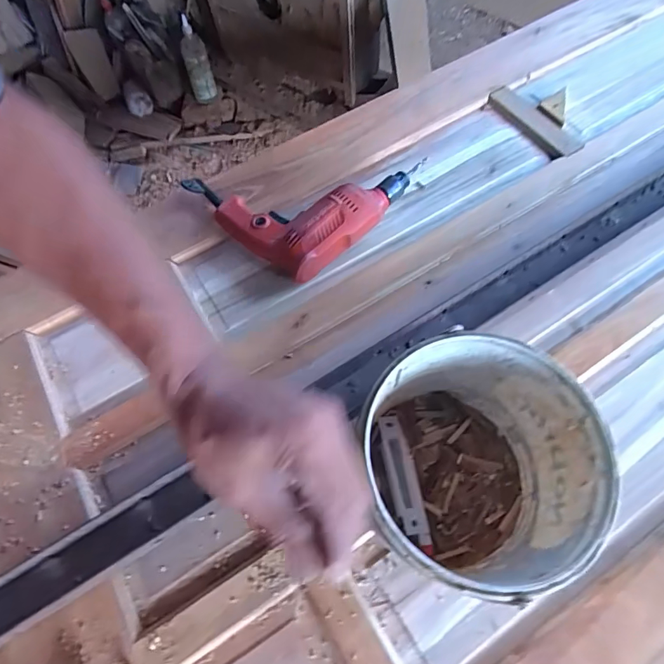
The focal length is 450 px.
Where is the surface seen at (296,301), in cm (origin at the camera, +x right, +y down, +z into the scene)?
(-4.8, -4.2, 61.2)

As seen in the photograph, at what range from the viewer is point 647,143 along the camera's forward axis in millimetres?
711

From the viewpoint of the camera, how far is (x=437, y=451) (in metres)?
0.492

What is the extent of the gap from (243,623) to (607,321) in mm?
547

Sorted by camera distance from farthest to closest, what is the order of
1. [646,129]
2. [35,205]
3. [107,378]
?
1. [646,129]
2. [107,378]
3. [35,205]

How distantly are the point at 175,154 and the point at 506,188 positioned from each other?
1566 mm

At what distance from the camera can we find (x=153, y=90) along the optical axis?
6.309ft

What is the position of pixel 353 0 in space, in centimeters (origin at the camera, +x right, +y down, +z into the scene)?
(6.0, -92.7, 126.4)

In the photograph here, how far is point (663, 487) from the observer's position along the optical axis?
1.618 feet

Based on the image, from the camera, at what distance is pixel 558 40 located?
2.642 ft

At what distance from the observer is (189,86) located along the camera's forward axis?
182.1cm

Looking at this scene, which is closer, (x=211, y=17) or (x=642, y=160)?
(x=642, y=160)

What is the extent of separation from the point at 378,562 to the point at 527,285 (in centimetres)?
39.4

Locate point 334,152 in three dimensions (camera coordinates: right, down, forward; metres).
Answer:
(0.005, -0.289, 0.728)

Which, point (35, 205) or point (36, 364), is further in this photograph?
point (36, 364)

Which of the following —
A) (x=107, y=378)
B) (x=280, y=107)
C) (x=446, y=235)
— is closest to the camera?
(x=107, y=378)

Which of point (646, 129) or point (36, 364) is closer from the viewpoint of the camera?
point (36, 364)

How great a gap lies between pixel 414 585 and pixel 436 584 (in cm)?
2.2

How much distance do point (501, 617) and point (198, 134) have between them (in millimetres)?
1910

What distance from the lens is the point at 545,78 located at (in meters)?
0.776

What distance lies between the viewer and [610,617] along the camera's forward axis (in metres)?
0.436

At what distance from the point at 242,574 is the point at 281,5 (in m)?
1.728

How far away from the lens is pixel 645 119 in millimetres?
728
